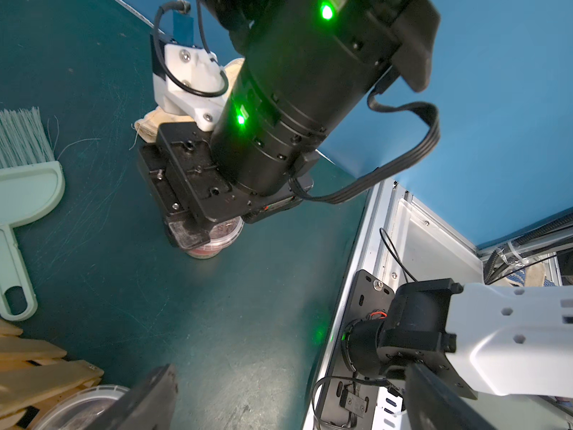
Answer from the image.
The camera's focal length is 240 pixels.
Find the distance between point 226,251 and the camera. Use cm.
28.5 centimetres

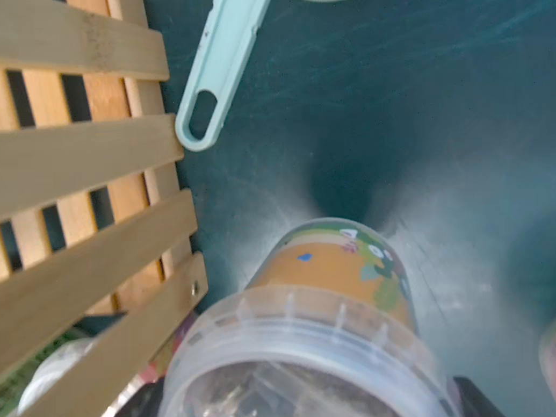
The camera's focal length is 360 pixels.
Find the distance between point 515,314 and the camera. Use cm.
17.1 centimetres

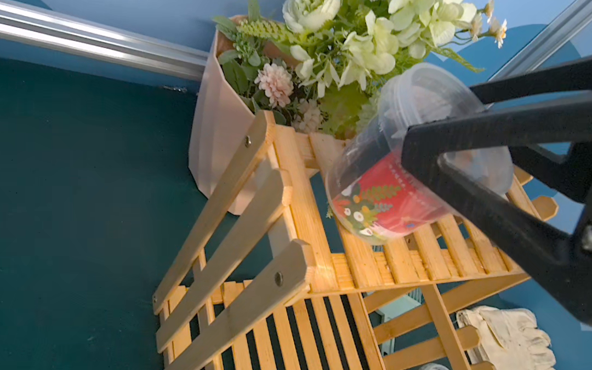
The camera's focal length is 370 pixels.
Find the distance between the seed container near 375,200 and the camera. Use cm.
16.6 centimetres

